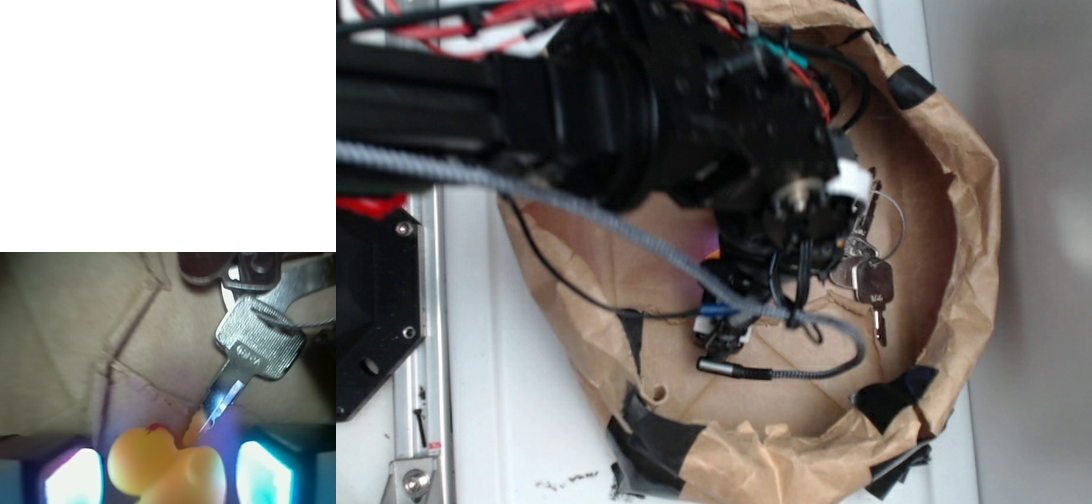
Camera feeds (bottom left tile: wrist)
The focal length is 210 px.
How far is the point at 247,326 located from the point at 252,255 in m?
0.03

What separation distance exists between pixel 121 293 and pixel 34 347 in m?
0.04

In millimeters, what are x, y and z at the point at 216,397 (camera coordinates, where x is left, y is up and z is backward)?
(-18, -7, -77)

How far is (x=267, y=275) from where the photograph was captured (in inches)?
2.80

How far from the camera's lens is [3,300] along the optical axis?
3.35 inches

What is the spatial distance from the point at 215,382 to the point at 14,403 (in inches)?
3.42

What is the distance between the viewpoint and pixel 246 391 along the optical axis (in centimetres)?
7.6

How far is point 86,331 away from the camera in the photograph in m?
0.08

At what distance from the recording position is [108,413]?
83 mm

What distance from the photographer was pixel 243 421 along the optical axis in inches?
3.03

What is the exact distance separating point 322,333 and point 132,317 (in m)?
0.07

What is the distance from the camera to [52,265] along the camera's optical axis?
0.08 metres

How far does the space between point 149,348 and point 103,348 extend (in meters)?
0.02

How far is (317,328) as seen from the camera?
0.07 m

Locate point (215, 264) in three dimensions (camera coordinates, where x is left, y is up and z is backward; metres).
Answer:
(-0.017, 0.040, -0.073)

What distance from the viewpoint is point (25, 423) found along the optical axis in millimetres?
87

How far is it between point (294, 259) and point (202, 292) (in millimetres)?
35

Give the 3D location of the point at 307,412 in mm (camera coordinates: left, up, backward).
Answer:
(-50, -12, -74)
